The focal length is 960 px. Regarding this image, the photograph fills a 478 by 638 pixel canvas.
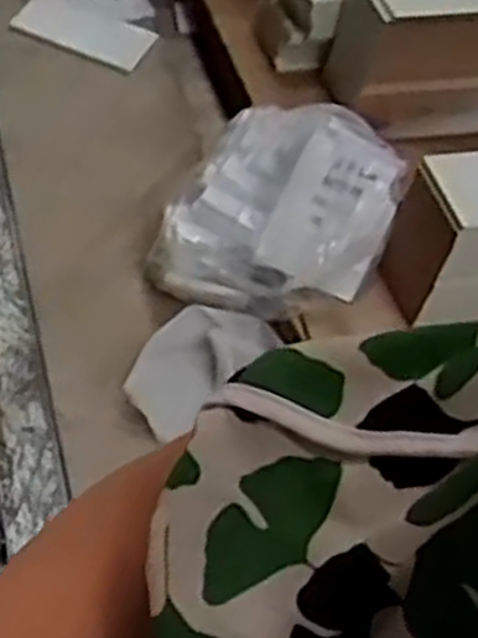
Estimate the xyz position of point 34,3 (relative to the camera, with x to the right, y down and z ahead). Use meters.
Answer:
(-0.508, -0.777, 2.403)

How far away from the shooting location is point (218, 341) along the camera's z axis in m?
1.71

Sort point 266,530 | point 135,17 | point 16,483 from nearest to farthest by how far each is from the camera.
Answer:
point 266,530 < point 16,483 < point 135,17

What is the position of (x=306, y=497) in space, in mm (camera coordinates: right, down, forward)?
(21, 56, 305)

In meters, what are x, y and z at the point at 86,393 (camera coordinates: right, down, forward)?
(-0.269, 0.130, 1.676)

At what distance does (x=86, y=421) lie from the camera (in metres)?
1.64

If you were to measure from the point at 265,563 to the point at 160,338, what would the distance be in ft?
4.47

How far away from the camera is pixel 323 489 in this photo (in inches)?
11.97

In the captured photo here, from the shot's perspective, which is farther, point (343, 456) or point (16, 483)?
point (16, 483)

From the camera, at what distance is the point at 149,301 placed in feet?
6.07

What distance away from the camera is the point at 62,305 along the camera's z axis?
1.76 meters

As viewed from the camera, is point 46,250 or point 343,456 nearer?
point 343,456

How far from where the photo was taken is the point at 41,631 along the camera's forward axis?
0.34m

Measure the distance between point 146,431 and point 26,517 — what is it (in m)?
1.04

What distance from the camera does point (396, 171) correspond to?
1.75m

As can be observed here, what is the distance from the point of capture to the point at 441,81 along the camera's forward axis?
2.07 meters

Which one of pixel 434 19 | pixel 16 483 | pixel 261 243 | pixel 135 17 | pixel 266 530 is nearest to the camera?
pixel 266 530

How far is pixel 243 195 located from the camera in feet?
5.90

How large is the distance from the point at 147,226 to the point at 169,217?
0.13 meters

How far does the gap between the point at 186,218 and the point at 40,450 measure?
1193 mm

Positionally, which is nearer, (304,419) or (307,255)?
(304,419)

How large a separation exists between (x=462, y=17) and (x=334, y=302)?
26.12 inches

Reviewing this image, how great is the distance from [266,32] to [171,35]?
1.169ft
